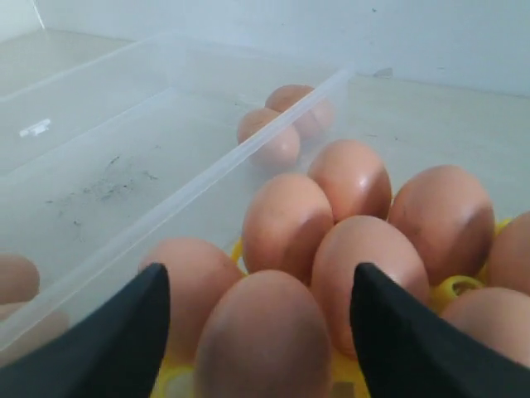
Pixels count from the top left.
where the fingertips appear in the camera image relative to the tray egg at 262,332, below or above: above
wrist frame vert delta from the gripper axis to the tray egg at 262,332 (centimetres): down: 0.5
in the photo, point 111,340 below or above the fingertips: below
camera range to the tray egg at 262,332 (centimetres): 11.0
